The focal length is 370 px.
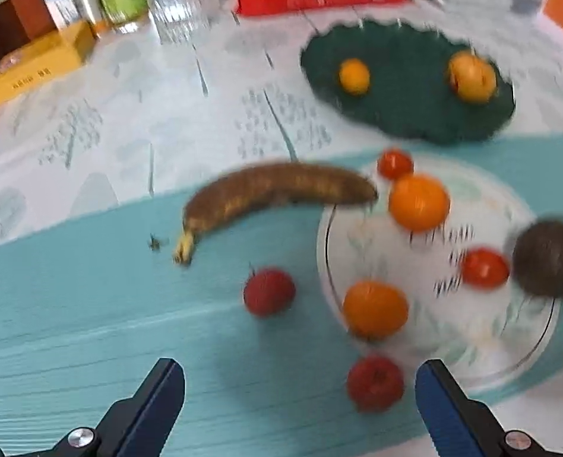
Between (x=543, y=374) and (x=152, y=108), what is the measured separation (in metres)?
0.45

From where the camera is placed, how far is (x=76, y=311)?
24.6 cm

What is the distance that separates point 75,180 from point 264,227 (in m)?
0.21

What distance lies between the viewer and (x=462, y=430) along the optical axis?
7.1cm

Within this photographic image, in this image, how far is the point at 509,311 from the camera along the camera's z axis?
0.23 m

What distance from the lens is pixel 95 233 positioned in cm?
28.5

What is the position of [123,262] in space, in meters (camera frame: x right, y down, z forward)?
(-0.124, 0.024, 0.268)

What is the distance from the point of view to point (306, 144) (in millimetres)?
324

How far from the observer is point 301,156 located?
1.038ft

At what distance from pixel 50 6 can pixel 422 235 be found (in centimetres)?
70.4

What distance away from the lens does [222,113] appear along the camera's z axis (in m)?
0.36

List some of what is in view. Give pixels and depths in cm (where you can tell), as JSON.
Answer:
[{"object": "dark brown round fruit", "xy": [550, 258], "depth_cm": 19.6}, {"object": "tomato", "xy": [484, 267], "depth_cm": 22.1}, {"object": "dark green mat", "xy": [407, 111], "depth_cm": 34.0}, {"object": "yellow box", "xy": [38, 61], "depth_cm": 43.3}, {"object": "glass", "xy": [175, 10]}, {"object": "white plate", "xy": [475, 343], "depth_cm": 21.6}]

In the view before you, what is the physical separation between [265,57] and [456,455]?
1.453 feet

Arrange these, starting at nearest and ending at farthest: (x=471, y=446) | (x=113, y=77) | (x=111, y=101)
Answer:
(x=471, y=446), (x=111, y=101), (x=113, y=77)

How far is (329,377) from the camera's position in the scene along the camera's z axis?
0.21 metres

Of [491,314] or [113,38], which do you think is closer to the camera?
[491,314]

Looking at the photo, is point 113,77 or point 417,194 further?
point 113,77

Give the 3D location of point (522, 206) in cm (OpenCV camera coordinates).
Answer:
(21.7, -2.6, 27.8)
